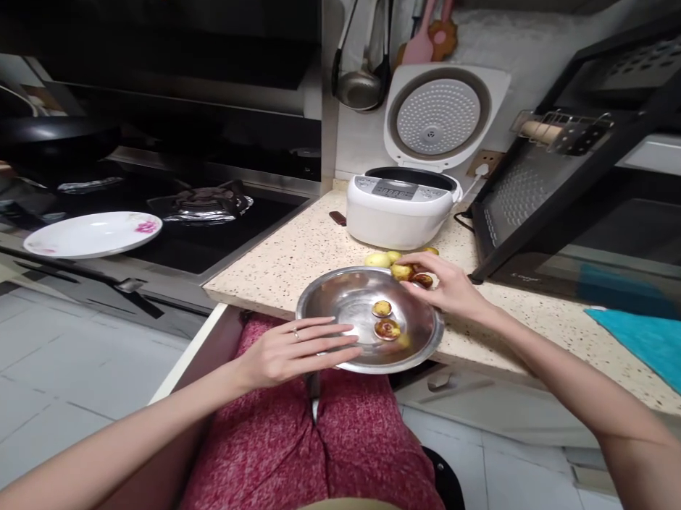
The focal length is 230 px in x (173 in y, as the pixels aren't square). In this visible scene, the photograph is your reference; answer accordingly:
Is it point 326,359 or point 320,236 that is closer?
point 326,359

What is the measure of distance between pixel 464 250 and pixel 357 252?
0.887 feet

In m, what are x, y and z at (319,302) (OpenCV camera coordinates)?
(-0.030, 0.091, 0.335)

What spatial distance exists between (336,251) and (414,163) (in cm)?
37.8

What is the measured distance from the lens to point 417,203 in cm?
39.1

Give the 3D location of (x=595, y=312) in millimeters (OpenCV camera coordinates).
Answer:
(487, 146, 398)

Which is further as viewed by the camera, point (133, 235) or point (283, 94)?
point (283, 94)

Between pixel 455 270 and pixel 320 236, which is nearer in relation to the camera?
pixel 455 270

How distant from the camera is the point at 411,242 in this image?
48.4 centimetres

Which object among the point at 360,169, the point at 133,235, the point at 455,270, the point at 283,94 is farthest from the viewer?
the point at 360,169

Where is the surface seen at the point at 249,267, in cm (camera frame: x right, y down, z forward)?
(-17.4, 3.1, 45.2)

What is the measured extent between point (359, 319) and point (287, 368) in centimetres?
15.3

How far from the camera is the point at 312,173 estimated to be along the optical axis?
0.926 m

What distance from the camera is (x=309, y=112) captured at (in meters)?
0.551

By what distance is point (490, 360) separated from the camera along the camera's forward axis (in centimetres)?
31.2

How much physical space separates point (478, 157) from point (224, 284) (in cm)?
73.5

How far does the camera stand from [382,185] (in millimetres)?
415

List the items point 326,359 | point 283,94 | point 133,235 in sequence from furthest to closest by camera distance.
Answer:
1. point 283,94
2. point 133,235
3. point 326,359

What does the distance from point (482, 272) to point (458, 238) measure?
194 millimetres

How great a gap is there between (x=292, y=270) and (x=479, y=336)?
0.353 metres

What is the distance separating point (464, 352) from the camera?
32.0 centimetres

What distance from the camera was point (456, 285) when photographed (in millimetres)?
281

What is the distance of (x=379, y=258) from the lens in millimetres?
432
